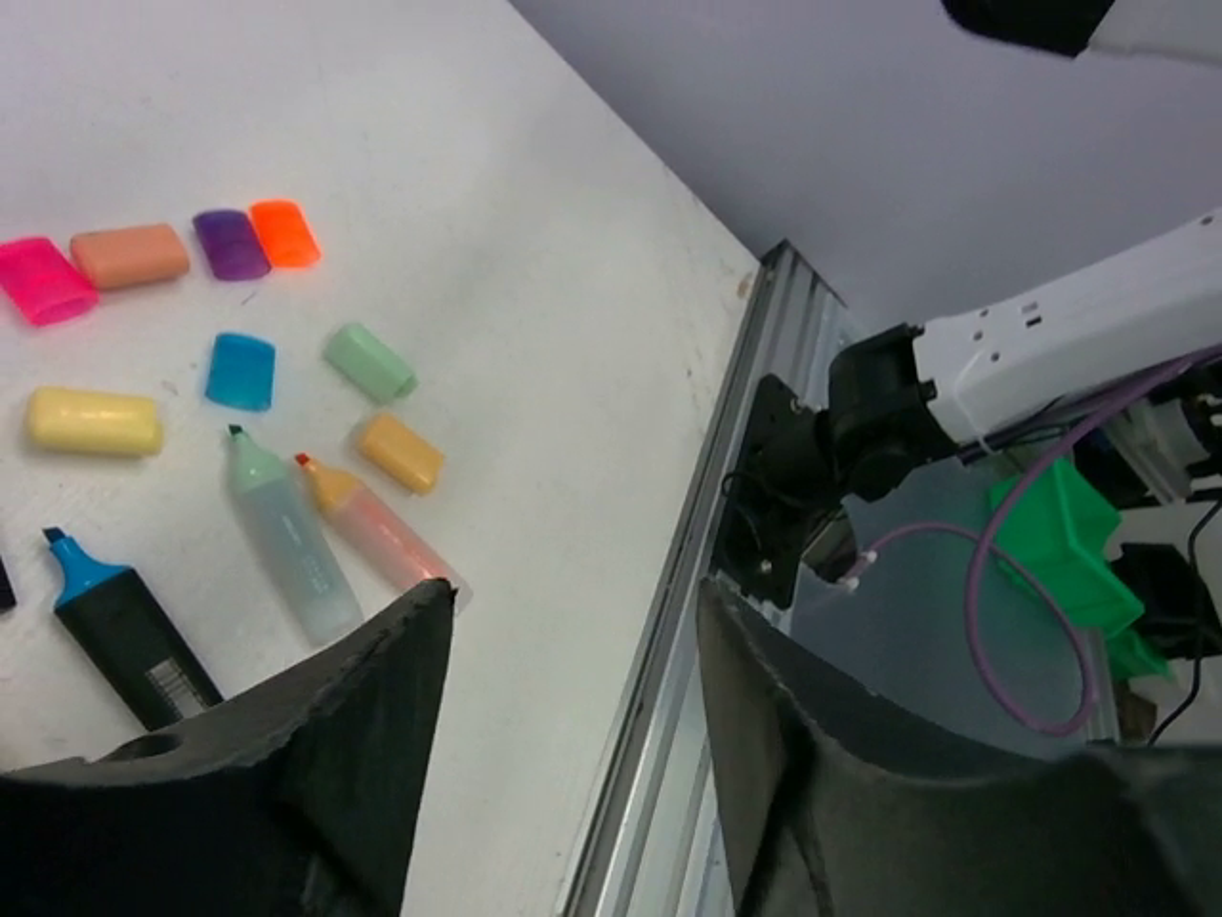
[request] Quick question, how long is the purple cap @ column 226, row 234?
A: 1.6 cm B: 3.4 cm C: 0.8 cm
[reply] B
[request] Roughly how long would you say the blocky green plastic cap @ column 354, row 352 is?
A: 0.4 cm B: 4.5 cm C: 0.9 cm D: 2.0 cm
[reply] B
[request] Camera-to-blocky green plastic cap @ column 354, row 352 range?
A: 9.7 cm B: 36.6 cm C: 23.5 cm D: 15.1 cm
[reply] B
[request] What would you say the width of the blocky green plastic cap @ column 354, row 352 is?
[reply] 2.4 cm.
